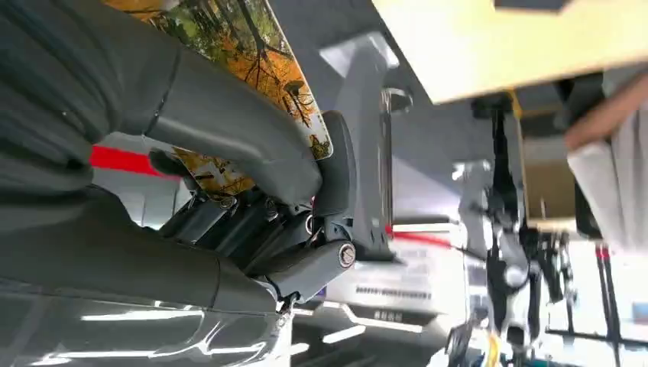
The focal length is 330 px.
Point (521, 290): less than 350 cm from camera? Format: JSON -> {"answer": true}
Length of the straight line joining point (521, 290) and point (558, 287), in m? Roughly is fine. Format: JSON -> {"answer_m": 2.49}
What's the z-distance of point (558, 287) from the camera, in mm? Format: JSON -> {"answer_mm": 3488}
